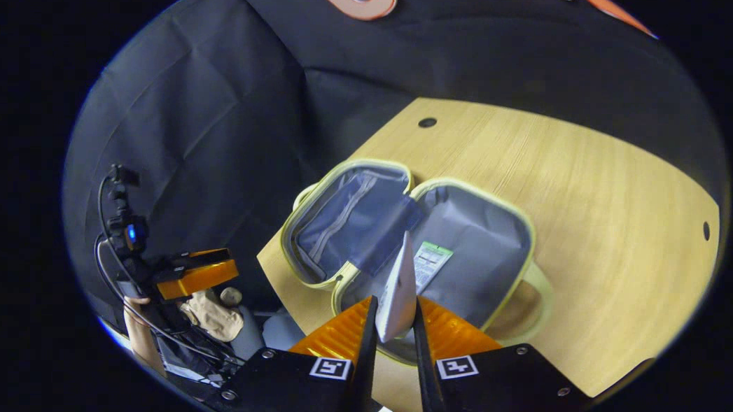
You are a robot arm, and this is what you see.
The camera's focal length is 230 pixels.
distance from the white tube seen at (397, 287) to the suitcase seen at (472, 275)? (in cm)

Around 23.5 cm.

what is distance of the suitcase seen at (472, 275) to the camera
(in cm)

Roughly 28.8 cm.

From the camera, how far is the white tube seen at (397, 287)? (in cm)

The depth is 11.0 cm.

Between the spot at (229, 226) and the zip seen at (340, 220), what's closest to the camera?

It looks like the zip seen at (340, 220) is nearer.

